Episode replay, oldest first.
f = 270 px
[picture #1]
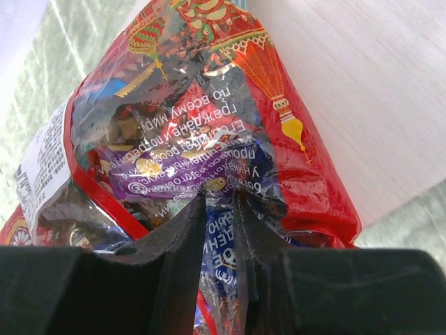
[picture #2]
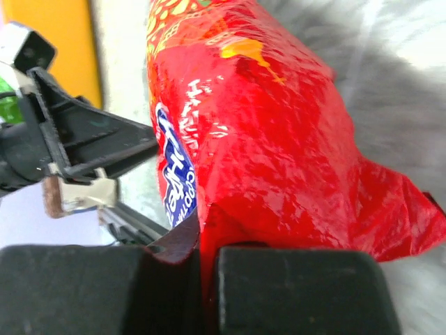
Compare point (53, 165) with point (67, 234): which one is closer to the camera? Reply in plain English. That's point (53, 165).
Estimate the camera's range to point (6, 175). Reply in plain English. Close to 250 millimeters.
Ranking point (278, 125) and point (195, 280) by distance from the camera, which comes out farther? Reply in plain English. Point (278, 125) is further away.
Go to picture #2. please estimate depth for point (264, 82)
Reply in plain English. Maybe 89 millimeters.
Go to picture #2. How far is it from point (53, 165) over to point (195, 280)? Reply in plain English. I'd say 229 millimeters.
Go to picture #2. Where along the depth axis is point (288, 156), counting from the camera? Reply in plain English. Around 81 millimeters.
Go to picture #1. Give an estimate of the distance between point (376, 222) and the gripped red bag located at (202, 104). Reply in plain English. My estimate is 155 millimeters.
